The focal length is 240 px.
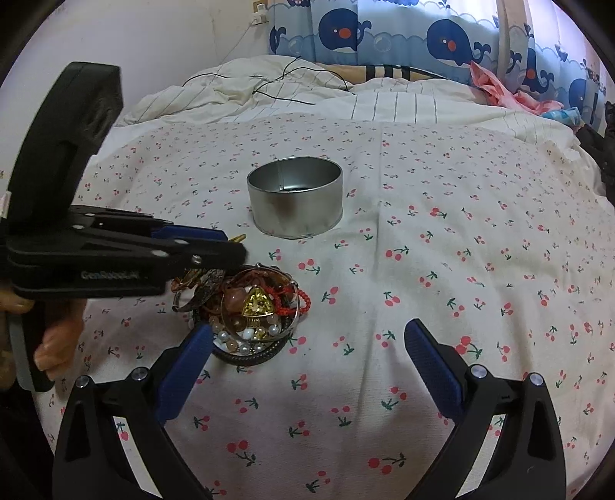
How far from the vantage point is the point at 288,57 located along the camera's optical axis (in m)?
0.771

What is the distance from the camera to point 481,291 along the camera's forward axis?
0.155 m

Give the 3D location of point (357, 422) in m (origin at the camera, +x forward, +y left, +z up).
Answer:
(0.102, -0.026, -0.088)

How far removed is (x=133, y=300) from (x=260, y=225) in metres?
0.152

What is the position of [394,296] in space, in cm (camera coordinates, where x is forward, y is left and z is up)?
(16.3, -6.3, -2.8)

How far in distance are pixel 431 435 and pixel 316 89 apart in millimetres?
914

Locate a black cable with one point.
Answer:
(271, 80)

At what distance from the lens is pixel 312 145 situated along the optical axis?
389mm

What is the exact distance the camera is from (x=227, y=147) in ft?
1.404

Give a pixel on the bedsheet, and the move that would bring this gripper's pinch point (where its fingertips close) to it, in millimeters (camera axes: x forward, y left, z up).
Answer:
[461,269], offset (45, -132, 26)

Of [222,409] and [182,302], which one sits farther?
[182,302]

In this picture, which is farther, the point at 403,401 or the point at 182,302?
the point at 182,302

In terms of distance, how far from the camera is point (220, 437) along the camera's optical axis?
0.098 m

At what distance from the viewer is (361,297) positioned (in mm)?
166

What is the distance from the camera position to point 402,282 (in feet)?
0.551

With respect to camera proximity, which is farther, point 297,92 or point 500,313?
point 297,92

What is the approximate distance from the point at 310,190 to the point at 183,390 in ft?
0.568

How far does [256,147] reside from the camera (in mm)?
398

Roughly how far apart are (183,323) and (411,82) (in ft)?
3.222
